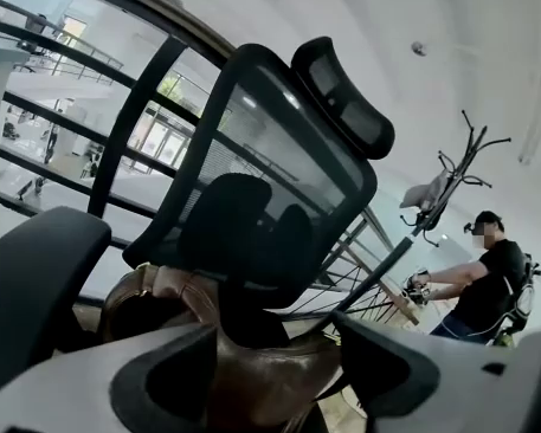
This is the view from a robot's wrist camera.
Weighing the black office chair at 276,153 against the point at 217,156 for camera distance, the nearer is the point at 217,156.
